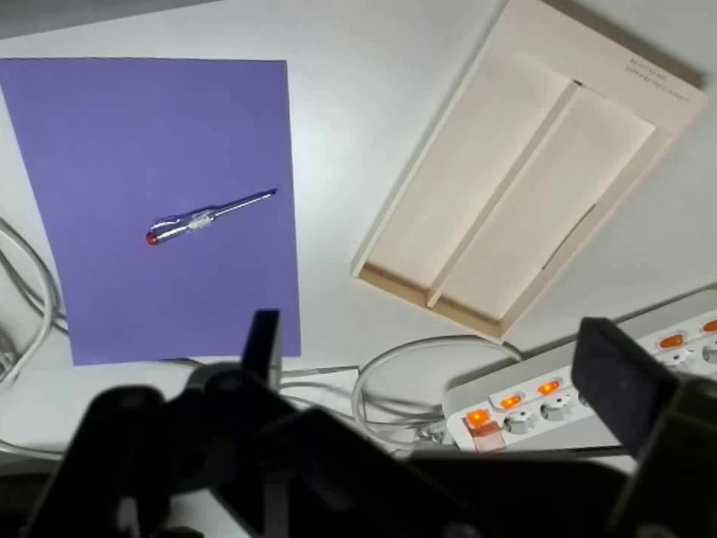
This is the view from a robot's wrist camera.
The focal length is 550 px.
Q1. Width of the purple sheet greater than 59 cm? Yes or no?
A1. no

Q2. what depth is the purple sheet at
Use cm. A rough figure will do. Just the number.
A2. 60

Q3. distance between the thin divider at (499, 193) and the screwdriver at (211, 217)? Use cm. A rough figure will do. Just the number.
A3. 28

